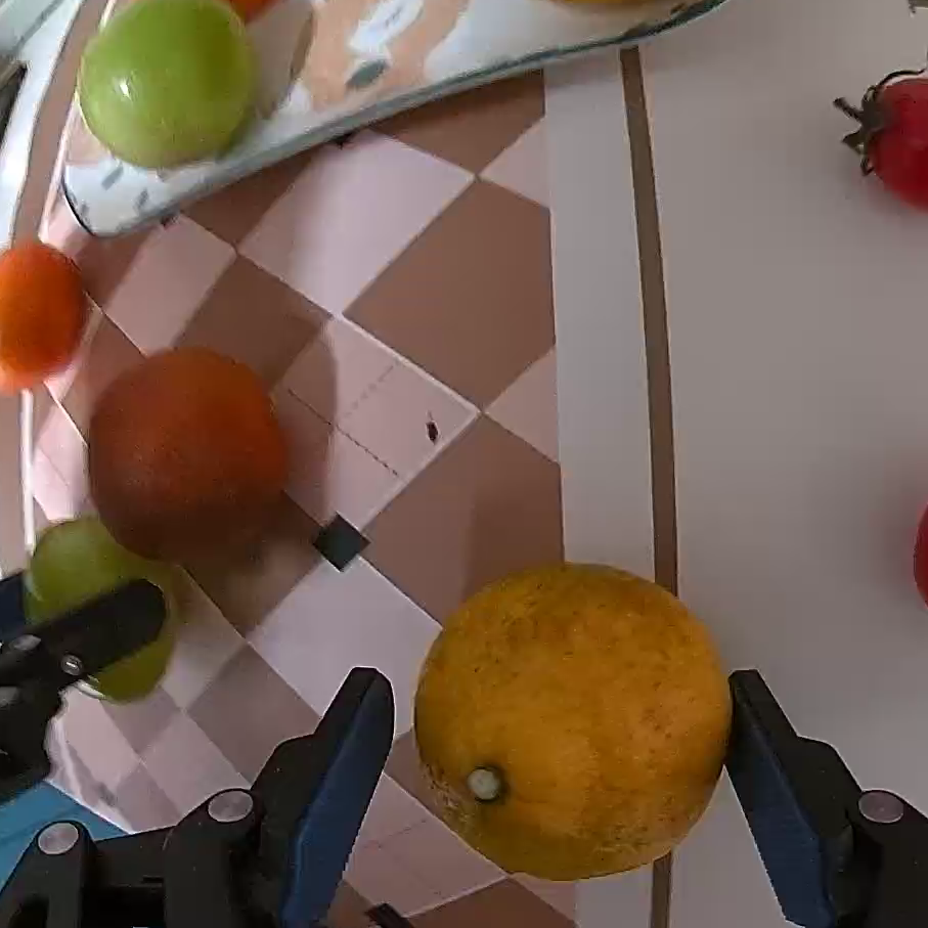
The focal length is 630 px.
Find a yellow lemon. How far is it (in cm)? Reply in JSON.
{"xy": [572, 721], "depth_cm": 9.0}
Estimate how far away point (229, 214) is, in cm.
16.6
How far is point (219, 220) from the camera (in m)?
0.168
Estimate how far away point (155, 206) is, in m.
0.148
